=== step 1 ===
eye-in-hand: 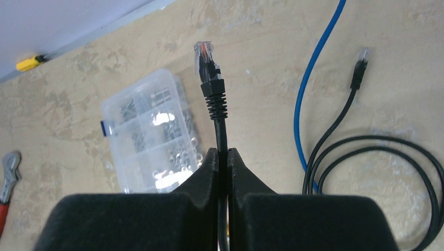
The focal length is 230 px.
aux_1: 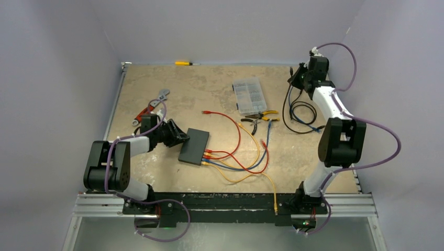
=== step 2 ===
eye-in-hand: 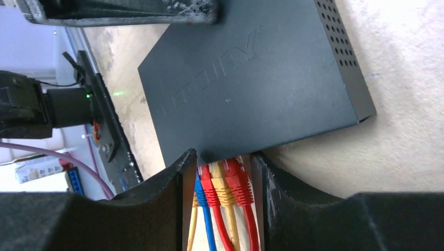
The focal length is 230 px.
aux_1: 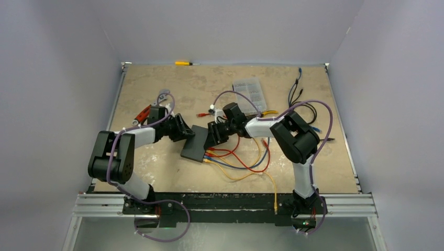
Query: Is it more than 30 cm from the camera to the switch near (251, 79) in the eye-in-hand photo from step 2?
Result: Nope.
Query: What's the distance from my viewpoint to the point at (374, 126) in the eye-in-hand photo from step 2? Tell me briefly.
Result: Somewhere near 9.9 cm.
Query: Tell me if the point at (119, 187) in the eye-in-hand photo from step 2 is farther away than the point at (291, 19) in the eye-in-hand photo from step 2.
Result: Yep.
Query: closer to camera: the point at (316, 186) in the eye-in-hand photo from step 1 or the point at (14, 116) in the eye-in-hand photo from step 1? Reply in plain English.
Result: The point at (316, 186) in the eye-in-hand photo from step 1, it seems.
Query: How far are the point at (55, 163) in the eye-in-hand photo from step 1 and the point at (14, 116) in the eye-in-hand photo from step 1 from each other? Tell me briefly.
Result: Roughly 18.6 cm in a straight line.
